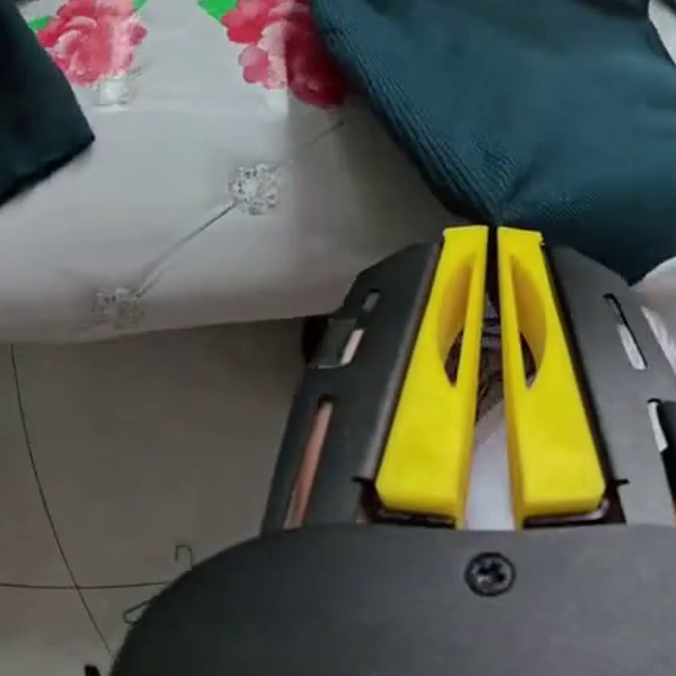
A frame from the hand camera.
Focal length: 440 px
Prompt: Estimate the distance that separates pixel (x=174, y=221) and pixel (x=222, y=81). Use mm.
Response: 105

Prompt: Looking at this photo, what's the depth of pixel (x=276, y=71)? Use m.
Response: 0.295

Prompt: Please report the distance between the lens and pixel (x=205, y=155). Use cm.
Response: 28.2

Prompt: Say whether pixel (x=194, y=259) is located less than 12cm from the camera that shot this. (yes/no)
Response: no

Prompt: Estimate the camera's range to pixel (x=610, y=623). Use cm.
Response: 4.3

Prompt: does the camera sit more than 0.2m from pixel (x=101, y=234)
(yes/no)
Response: yes

